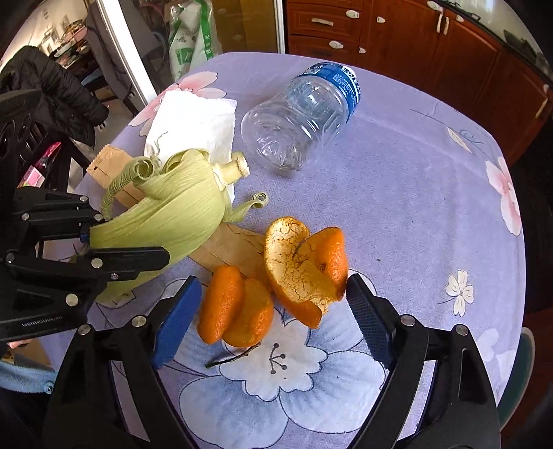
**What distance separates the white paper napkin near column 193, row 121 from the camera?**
18.7 centimeters

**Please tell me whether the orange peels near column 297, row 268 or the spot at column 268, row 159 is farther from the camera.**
the spot at column 268, row 159

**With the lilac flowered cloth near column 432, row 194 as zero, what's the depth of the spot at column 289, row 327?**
-3.5 centimeters

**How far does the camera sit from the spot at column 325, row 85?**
13.6 centimeters

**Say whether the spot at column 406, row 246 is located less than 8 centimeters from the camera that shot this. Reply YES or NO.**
NO

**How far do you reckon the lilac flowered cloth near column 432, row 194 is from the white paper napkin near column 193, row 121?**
24.6 centimeters

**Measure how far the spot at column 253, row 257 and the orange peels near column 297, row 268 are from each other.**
3.5 centimeters

